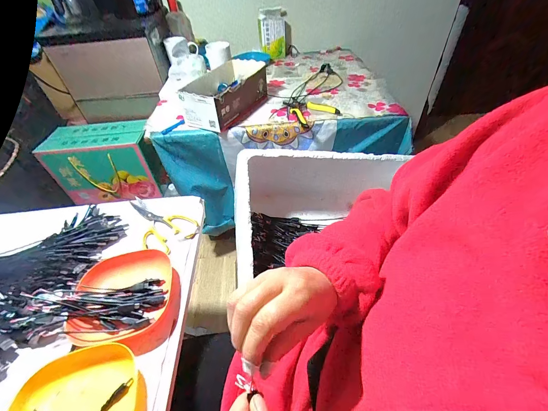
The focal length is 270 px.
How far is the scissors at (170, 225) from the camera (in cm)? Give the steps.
Opposite edges: (129, 203), (200, 230)
True size across the line of sight ≈ 14.4 cm
Size in pixels = √((200 − 129)² + (230 − 203)²) = 76 px
Distance = focal length × true size ÷ size in pixels = 270 × 14.4 ÷ 76 = 51.2 cm
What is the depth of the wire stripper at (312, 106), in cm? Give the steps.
Opposite edges: (283, 101), (340, 114)
True size across the line of sight ≈ 17.0 cm
Size in pixels = √((340 − 283)² + (114 − 101)²) = 58 px
Distance = focal length × true size ÷ size in pixels = 270 × 17.0 ÷ 58 = 79.1 cm
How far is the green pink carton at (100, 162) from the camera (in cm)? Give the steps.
Opposite edges: (43, 167), (158, 157)
True size across the line of sight ≈ 41.2 cm
Size in pixels = √((158 − 43)² + (167 − 157)²) = 115 px
Distance = focal length × true size ÷ size in pixels = 270 × 41.2 ÷ 115 = 96.7 cm
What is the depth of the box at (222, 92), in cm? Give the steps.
Opposite edges: (184, 120), (266, 72)
True size across the line of sight ≈ 27.0 cm
Size in pixels = √((266 − 184)² + (120 − 72)²) = 95 px
Distance = focal length × true size ÷ size in pixels = 270 × 27.0 ÷ 95 = 76.7 cm
